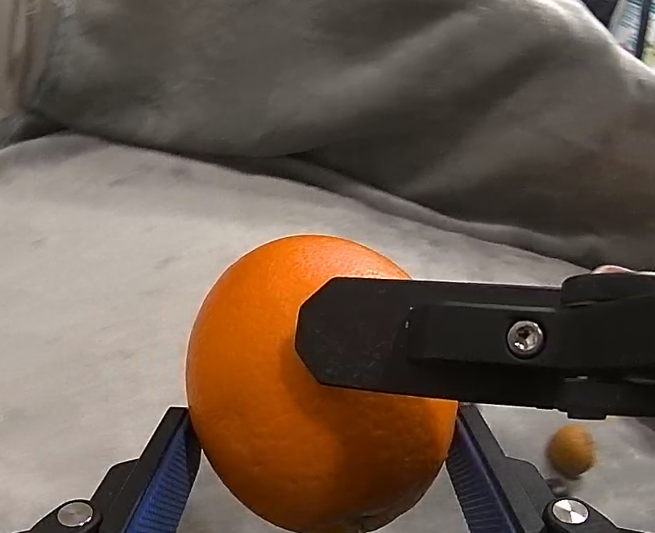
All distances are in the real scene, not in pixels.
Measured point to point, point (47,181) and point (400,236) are 24.0cm apart.
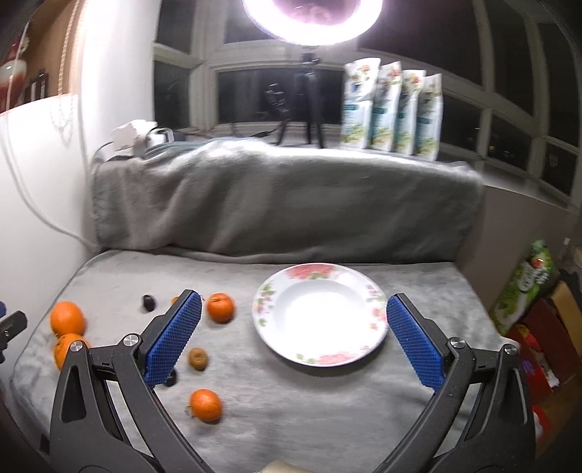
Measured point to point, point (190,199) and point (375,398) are 40.3cm apart.
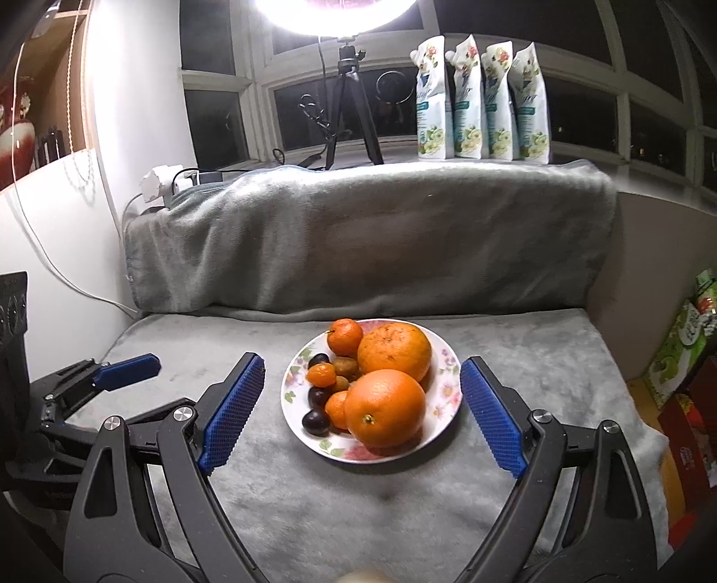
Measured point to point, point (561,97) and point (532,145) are 81.0cm apart.
